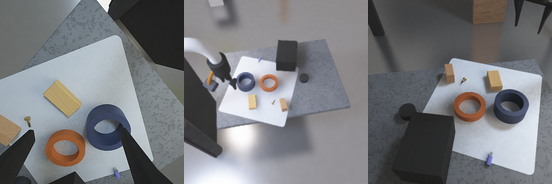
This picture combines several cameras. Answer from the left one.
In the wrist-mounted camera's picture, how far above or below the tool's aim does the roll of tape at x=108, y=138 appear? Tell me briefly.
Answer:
16.1 centimeters down in the wrist view.
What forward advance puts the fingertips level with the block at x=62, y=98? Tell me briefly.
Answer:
About 19.6 centimeters along the axis.
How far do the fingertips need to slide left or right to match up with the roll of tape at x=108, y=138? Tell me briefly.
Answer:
6.0 centimeters to the right, more or less.
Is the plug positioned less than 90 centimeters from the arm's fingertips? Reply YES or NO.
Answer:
YES
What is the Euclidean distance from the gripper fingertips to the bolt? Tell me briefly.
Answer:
Looks like 27.8 centimeters.
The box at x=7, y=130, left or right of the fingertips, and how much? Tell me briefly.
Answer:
Looks like 19.2 centimeters to the left.
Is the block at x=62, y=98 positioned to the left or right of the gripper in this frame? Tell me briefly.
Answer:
Left, as far as I can tell.
